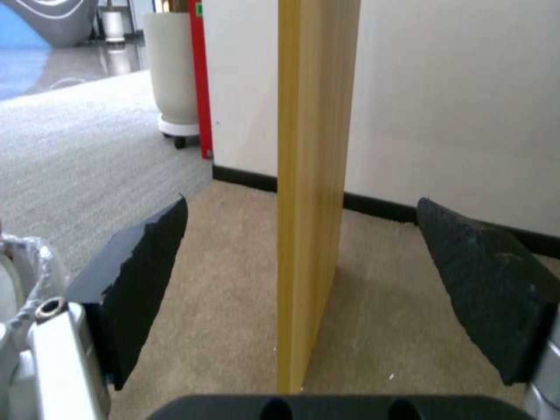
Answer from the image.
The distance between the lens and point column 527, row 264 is 7.8 centimeters.
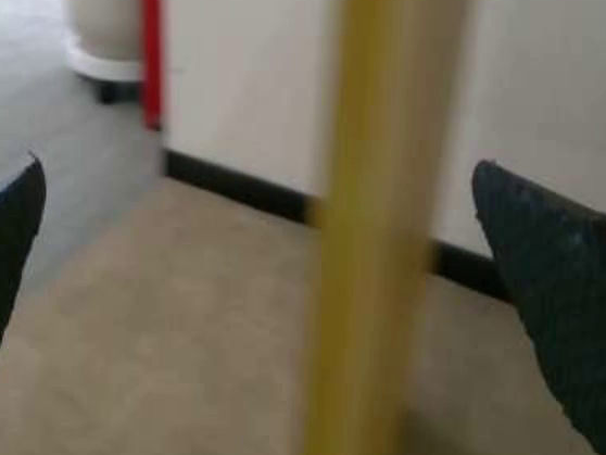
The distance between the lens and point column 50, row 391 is 69.1 centimeters.
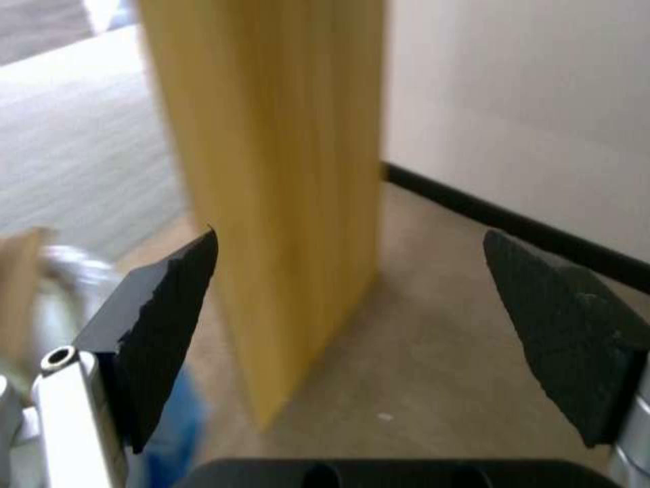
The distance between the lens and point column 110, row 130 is 138.7 centimeters.
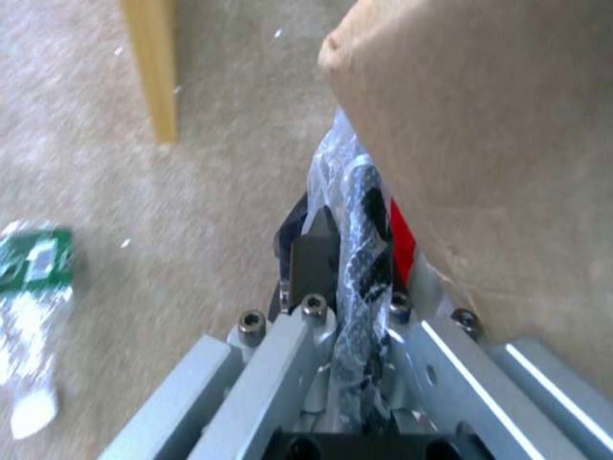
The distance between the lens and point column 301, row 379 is 8.7 centimeters.
